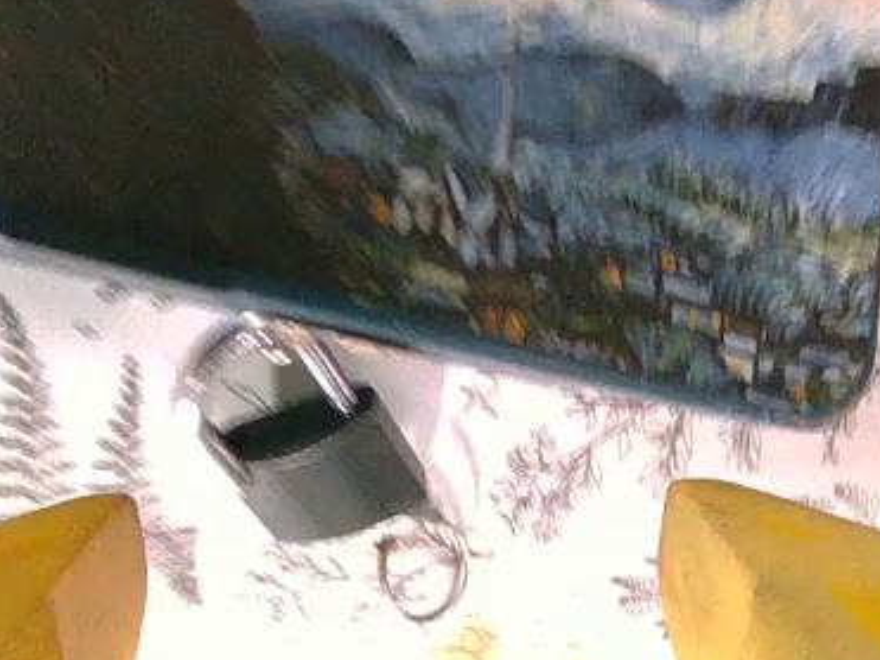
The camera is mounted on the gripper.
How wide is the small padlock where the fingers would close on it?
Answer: In reality, the small padlock is 3.0cm wide.
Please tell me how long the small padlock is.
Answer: The estimate for the length of the small padlock is 4.6cm.
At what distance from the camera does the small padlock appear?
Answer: The estimated depth of the small padlock from the camera is 16.4cm.
